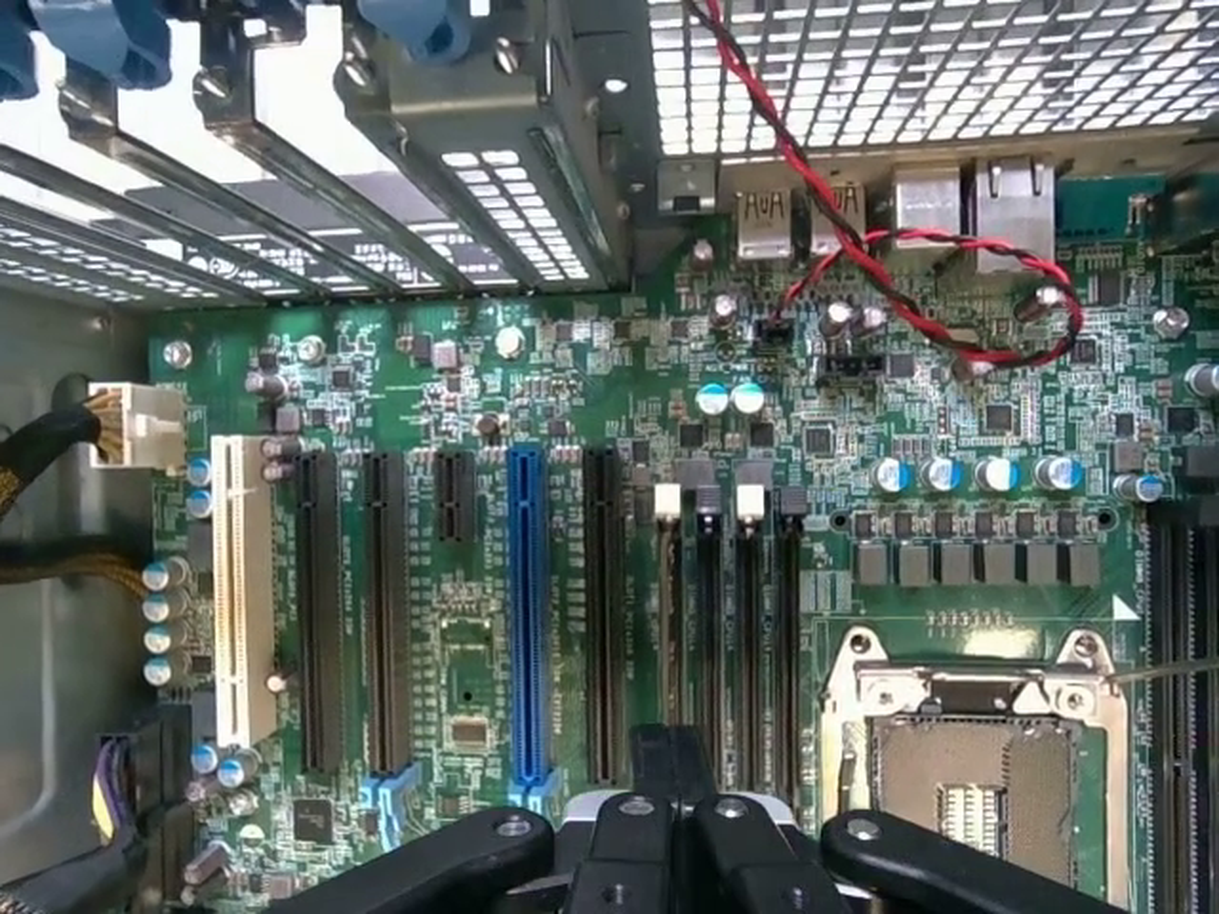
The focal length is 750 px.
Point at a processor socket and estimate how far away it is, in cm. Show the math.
Pixel: (962, 747)
Edges: (819, 765), (1128, 768)
Apparent span = √((1128 − 819)² + (768 − 765)²) = 309 px
True span ≈ 7.8 cm
Distance from the camera = focal length × true span ÷ apparent span = 750 × 7.8 ÷ 309 = 18.9 cm
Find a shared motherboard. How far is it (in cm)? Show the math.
Pixel: (477, 537)
Edges: (157, 545), (1172, 545)
Apparent span = 1172 − 157 = 1015 px
True span ≈ 27.9 cm
Distance from the camera = focal length × true span ÷ apparent span = 750 × 27.9 ÷ 1015 = 20.6 cm
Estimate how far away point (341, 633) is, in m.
0.21
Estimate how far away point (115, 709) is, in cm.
21.4
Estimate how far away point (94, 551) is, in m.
0.20
